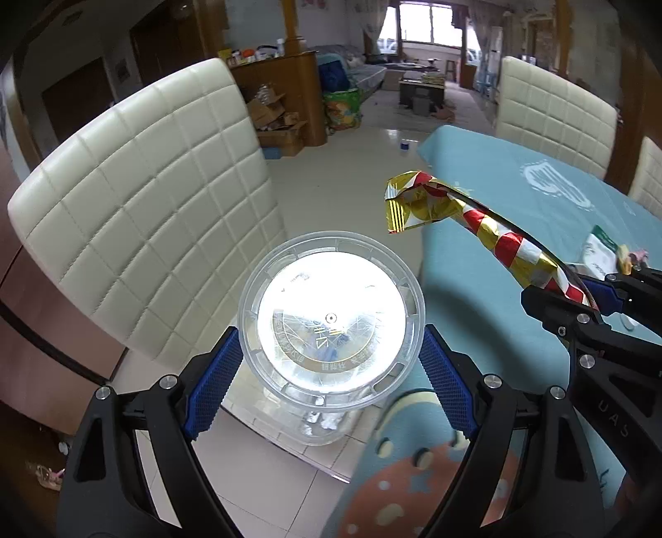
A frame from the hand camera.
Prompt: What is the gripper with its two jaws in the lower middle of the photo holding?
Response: It is holding a round, clear plastic container or lid between its two blue pads.

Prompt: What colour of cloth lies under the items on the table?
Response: Light blue

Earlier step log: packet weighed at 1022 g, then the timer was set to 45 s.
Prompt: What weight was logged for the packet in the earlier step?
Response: 1022 g

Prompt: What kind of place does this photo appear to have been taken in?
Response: A home dining and living area

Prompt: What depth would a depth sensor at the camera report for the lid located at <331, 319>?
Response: It's roughly 11.7 cm from the lens.

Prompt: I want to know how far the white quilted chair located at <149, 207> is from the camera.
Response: Looks like 26.8 cm.

